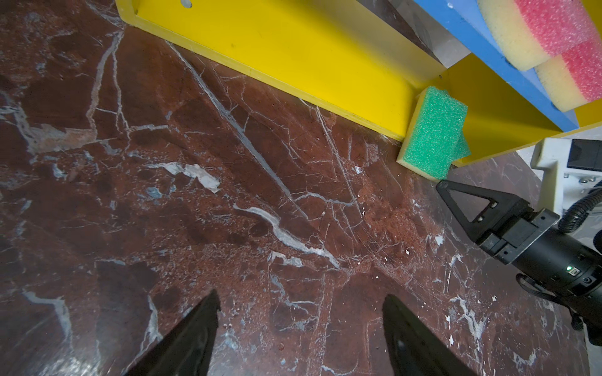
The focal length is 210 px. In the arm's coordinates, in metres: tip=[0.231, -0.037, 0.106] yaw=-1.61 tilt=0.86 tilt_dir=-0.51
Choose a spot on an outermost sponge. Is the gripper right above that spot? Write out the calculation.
Outermost sponge: at (429, 152)
Where the gripper would land: (241, 281)
Error right in the picture ~ 0.251 m
Error up in the picture ~ 0.151 m
Picture right, in the arm's axes = (cos(yaw), sin(yaw)) = (cos(-1.61), sin(-1.61)) = (-0.039, -0.999)
Picture up, in the arm's axes = (-sin(yaw), cos(yaw)) = (0.999, -0.039)
Move = error right * picture right + error up * picture up = 0.251 * (-0.039, -0.999) + 0.151 * (0.999, -0.039) = (0.141, -0.257) m
New position = tip + move = (0.231, -0.037) + (0.141, -0.257) = (0.372, -0.294) m
Length of the move = sqrt(0.141**2 + (-0.257)**2) = 0.293 m
Lined up (within 0.02 m)? 0.293 >= 0.02, so no
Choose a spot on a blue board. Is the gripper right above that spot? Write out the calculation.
Blue board: at (456, 14)
Where the gripper would land: (241, 281)
Error right in the picture ~ 0.111 m
Error up in the picture ~ 0.180 m
Picture right, in the arm's axes = (cos(yaw), sin(yaw)) = (cos(-1.61), sin(-1.61)) = (-0.039, -0.999)
Picture up, in the arm's axes = (-sin(yaw), cos(yaw)) = (0.999, -0.039)
Move = error right * picture right + error up * picture up = 0.111 * (-0.039, -0.999) + 0.180 * (0.999, -0.039) = (0.175, -0.118) m
New position = tip + move = (0.231, -0.037) + (0.175, -0.118) = (0.406, -0.155) m
Length of the move = sqrt(0.175**2 + (-0.118)**2) = 0.211 m
Lined up (within 0.02 m)? 0.211 >= 0.02, so no
